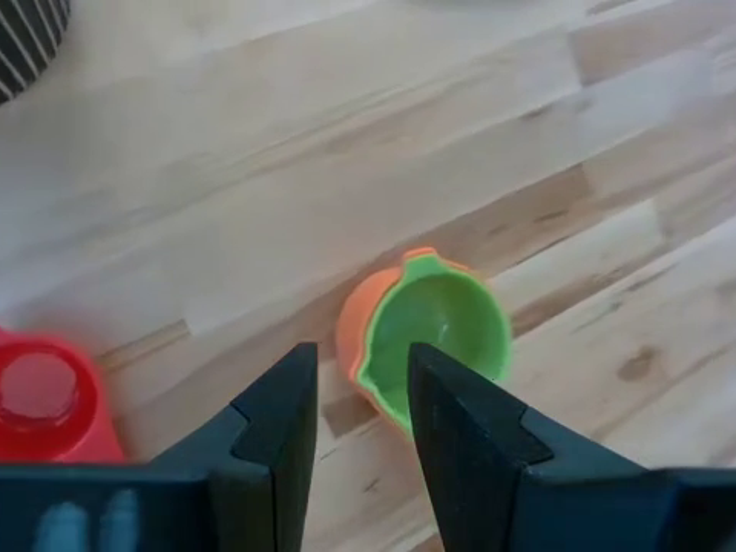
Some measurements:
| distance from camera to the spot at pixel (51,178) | 0.229 meters |
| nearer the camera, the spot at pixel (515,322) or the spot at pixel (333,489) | the spot at pixel (333,489) |
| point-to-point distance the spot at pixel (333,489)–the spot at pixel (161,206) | 0.188 meters |
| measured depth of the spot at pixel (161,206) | 0.249 meters |
